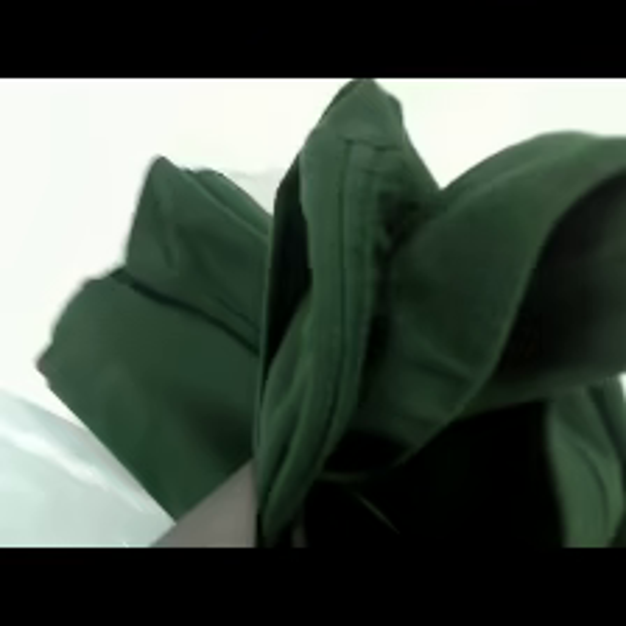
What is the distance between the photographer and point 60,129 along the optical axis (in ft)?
1.147

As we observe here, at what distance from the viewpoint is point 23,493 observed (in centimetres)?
33.6

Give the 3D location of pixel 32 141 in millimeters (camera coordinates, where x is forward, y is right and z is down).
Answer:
(355, -132, -115)

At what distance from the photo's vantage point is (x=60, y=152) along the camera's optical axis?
0.349 metres

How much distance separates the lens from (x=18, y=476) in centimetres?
33.8

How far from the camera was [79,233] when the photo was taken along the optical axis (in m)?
0.339

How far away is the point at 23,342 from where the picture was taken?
345mm

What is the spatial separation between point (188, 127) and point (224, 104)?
0.071 ft

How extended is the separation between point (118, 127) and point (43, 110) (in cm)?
5.0

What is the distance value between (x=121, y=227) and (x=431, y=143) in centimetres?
16.0

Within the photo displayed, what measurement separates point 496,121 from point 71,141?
217 mm

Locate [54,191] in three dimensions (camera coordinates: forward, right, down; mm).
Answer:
(347, -118, -85)

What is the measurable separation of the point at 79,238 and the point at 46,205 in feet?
0.099

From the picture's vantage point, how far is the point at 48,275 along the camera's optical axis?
0.345 m

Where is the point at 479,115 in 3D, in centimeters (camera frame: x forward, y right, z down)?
(27.9, 9.0, -10.1)

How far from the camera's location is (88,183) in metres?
0.341

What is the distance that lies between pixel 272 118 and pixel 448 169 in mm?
89

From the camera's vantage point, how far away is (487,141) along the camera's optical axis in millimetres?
278
